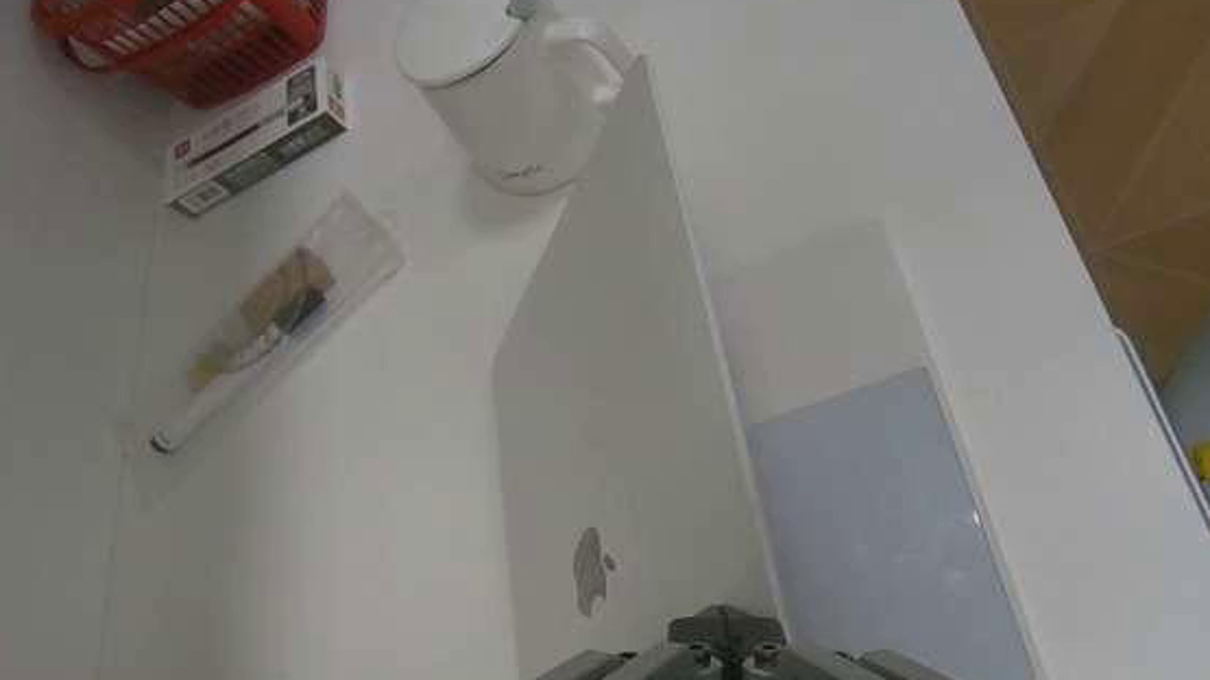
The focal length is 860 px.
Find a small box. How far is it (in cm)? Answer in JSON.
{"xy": [258, 138], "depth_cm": 60.1}
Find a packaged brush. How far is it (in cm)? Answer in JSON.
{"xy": [273, 328], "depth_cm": 53.1}
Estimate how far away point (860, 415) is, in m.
0.370
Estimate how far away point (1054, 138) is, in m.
1.182
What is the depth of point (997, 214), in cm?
39.1
